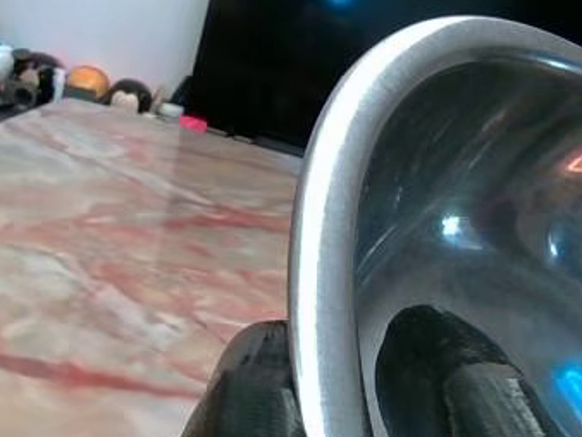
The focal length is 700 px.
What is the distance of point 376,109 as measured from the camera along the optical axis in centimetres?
10.2

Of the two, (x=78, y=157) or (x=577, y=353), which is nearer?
(x=577, y=353)

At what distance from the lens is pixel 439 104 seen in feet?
0.419

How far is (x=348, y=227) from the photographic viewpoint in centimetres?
8.8

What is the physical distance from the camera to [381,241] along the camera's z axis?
0.136 metres

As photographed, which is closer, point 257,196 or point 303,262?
point 303,262

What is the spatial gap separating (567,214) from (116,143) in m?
0.725

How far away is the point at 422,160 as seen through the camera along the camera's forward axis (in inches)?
5.34

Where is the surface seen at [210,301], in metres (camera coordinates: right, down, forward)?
(-0.054, 0.057, 0.470)

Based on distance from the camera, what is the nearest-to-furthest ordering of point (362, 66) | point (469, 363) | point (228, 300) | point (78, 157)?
point (469, 363), point (362, 66), point (228, 300), point (78, 157)

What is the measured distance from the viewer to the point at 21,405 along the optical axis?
0.311 metres

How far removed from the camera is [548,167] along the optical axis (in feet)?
0.522

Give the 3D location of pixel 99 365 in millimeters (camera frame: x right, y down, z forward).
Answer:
(-100, 77, 359)

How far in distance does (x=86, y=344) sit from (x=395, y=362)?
31.7 centimetres

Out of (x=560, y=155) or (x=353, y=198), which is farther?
(x=560, y=155)

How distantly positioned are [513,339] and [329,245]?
0.091 m

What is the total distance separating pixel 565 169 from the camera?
0.161 metres

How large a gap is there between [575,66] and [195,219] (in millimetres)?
511

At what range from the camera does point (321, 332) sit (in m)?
0.077

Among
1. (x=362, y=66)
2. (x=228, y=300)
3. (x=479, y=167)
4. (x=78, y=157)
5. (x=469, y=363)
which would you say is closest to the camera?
(x=469, y=363)

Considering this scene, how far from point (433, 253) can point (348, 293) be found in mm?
71

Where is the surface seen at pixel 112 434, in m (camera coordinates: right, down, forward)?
(-0.080, 0.097, 0.307)

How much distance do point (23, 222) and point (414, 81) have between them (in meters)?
0.462
